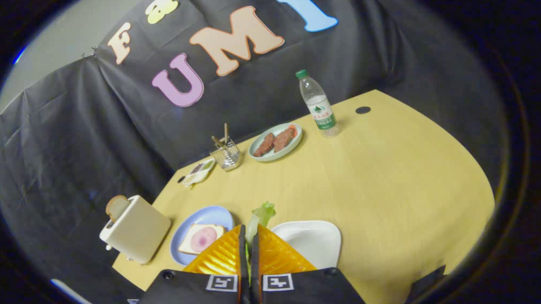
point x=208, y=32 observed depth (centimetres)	66.8
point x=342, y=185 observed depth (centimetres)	35.4
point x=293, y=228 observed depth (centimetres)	30.5
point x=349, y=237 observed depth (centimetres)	24.2
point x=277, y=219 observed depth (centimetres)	35.5
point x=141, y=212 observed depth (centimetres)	41.8
